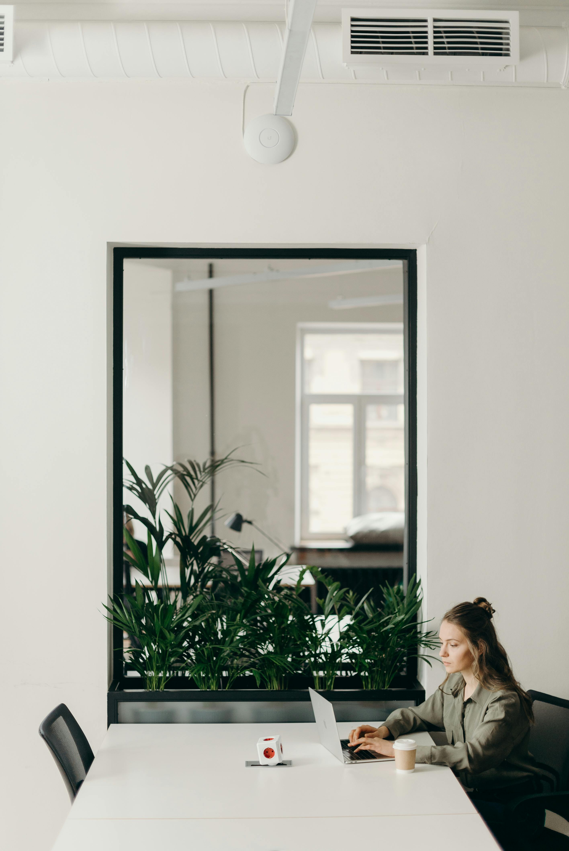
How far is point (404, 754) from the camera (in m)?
2.256
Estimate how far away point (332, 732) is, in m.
2.361
